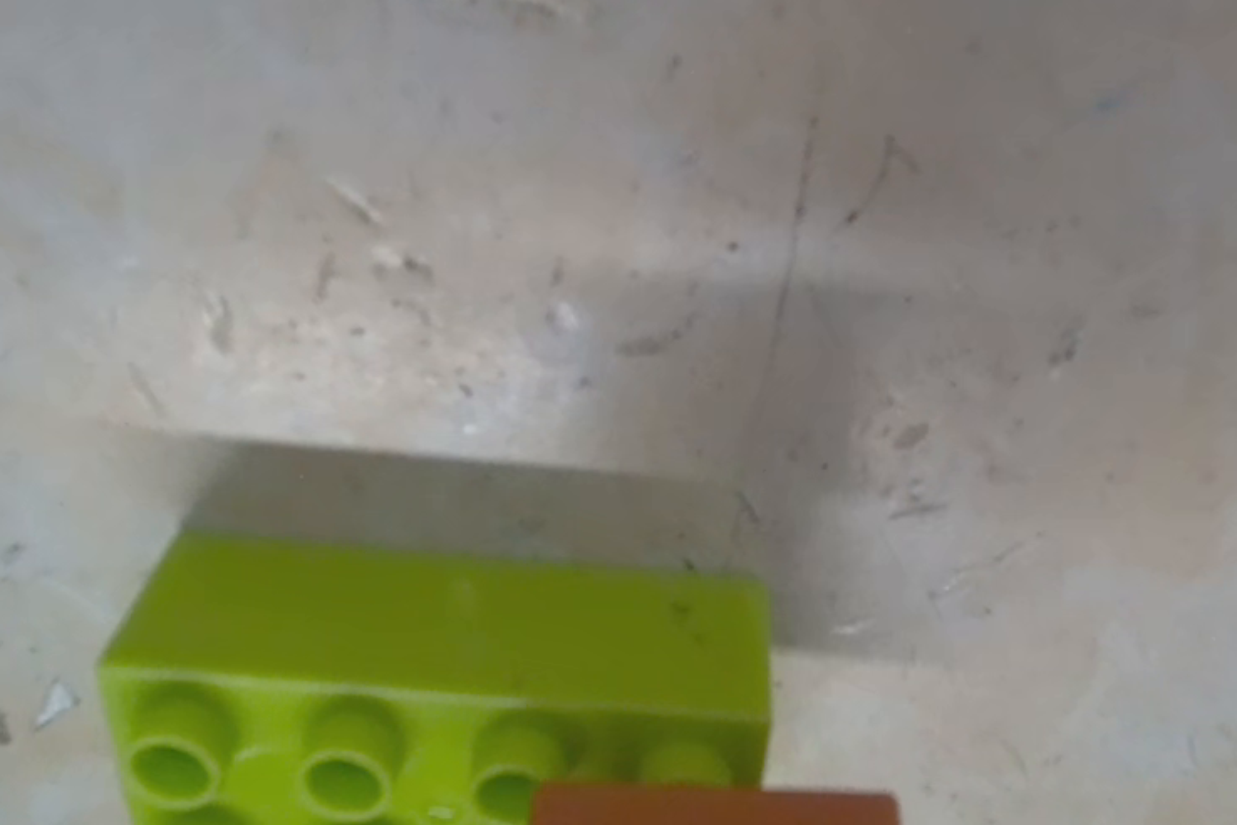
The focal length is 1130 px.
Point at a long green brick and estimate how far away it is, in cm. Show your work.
Pixel: (344, 696)
Edges: (107, 717), (760, 769)
Apparent size = √((760 − 107)² + (769 − 717)²) = 655 px
Physical size ≈ 6.2 cm
Depth = focal length × physical size / apparent size = 1130 × 6.2 / 655 = 10.7 cm
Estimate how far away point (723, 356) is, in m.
0.110
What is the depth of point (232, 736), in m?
0.107
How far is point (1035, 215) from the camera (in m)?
0.102
